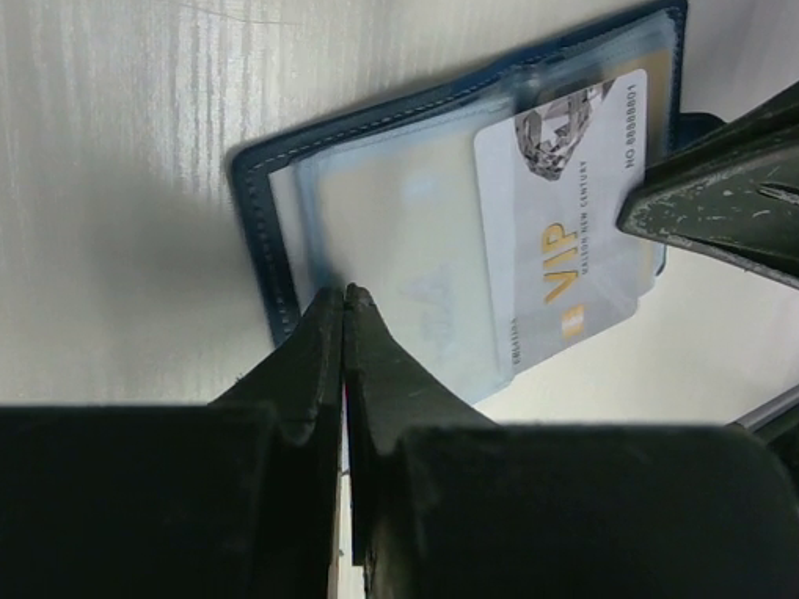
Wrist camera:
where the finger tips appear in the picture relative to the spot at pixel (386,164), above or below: Below
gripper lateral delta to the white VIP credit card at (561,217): Right 6 cm
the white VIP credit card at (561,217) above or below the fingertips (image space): Above
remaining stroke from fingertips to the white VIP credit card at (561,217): 3 cm
